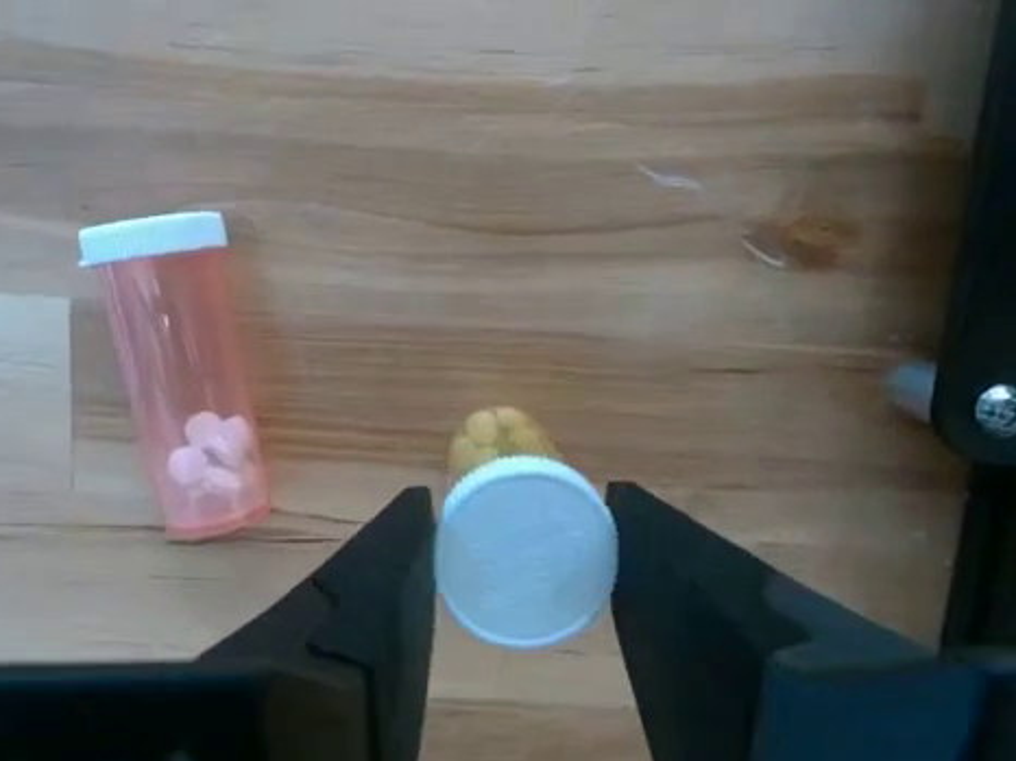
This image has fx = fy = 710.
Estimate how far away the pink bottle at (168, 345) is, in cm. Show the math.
Physical size ≈ 7.1 cm
Edge pixels: (148, 216), (199, 539)
Size in pixels = √((199 − 148)² + (539 − 216)²) = 327 px
Distance = focal length × physical size ÷ size in pixels = 710 × 7.1 ÷ 327 = 15.4 cm
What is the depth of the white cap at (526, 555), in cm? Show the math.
Physical size ≈ 2.6 cm
Edge pixels: (526, 456), (526, 648)
Size in pixels = 648 − 456 = 192 px
Distance = focal length × physical size ÷ size in pixels = 710 × 2.6 ÷ 192 = 9.6 cm
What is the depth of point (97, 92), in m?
0.15
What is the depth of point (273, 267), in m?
0.16
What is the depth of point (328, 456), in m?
0.16
